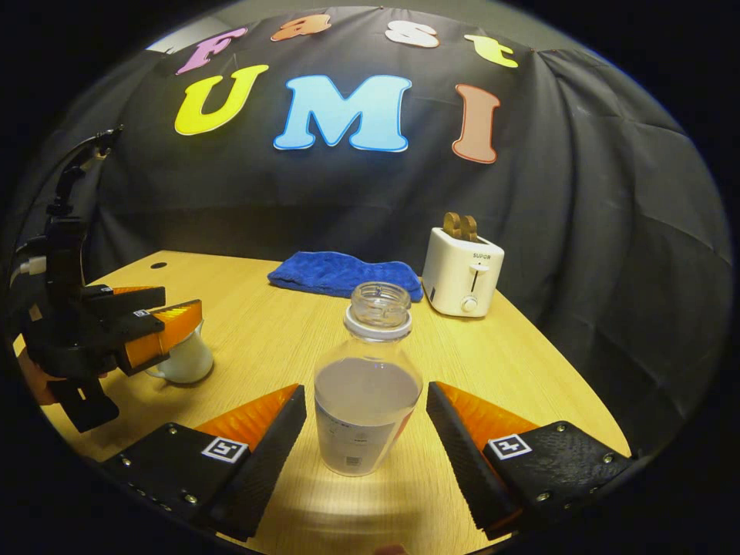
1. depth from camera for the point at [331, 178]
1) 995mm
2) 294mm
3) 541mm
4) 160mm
3
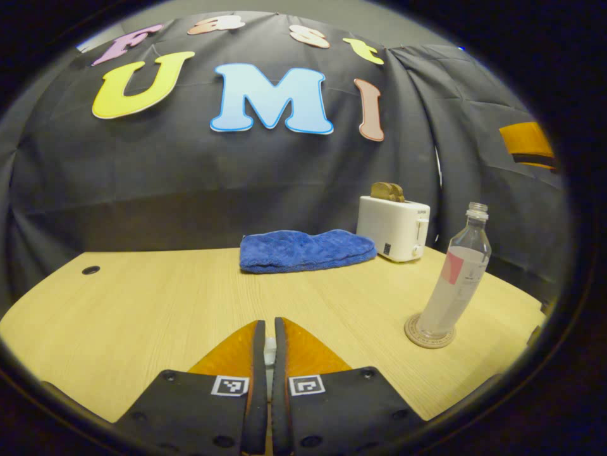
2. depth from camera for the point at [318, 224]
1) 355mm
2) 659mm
2
